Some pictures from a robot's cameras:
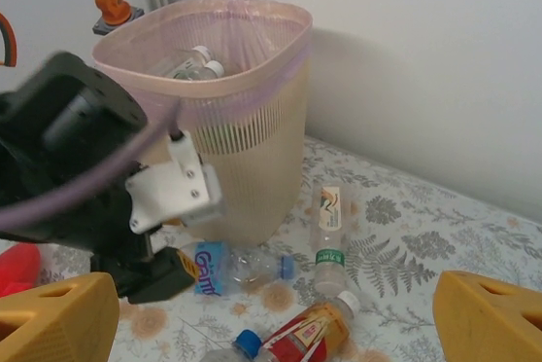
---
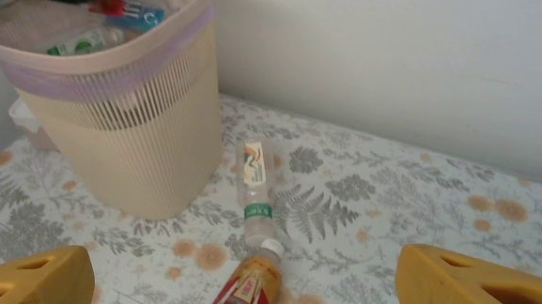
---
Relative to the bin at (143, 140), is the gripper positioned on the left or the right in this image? Right.
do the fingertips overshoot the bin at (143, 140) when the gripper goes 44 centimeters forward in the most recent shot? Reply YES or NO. YES.
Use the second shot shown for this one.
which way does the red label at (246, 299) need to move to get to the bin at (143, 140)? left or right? Left.
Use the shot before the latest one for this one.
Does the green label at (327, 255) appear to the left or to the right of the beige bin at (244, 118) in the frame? Right.
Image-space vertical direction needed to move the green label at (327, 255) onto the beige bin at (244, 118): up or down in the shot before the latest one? Up.
